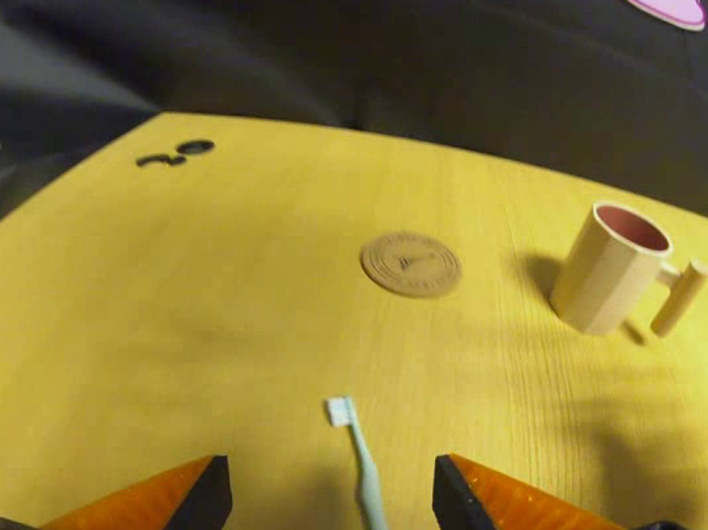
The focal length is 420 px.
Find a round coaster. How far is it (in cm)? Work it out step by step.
Position in the image: (412, 265)
Edge pixels: (361, 252), (460, 277)
Size in the image = √((460 - 361)² + (277 - 252)²) = 102 px
Real size ≈ 9.4 cm
Depth = focal length × real size / size in the image = 420 × 9.4 / 102 = 38.7 cm
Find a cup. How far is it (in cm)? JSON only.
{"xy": [622, 245], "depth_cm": 26.9}
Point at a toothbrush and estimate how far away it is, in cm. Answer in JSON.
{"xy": [342, 408], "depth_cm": 25.6}
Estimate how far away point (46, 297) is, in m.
0.300
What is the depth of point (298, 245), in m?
0.389
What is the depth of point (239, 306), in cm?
32.2
